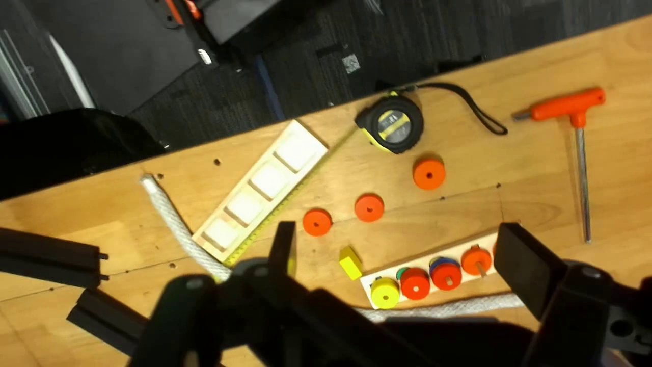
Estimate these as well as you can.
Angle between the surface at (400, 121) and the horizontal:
4°
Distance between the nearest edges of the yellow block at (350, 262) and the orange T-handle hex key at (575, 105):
246 mm
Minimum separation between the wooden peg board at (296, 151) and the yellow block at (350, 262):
104 mm
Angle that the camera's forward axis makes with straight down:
20°
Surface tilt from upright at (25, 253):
71°
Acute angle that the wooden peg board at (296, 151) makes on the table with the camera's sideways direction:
48°
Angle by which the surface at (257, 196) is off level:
2°
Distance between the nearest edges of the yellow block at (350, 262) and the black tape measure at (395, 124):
149 mm
